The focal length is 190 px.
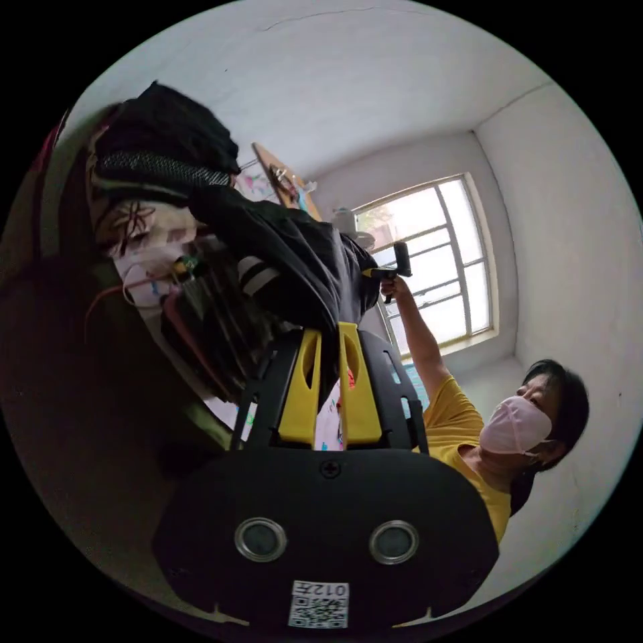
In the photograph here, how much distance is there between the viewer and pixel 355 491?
41 millimetres

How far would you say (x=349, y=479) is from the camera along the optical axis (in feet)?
0.145

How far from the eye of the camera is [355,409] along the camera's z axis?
0.072 metres

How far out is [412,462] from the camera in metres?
0.047

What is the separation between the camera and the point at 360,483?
0.043 m
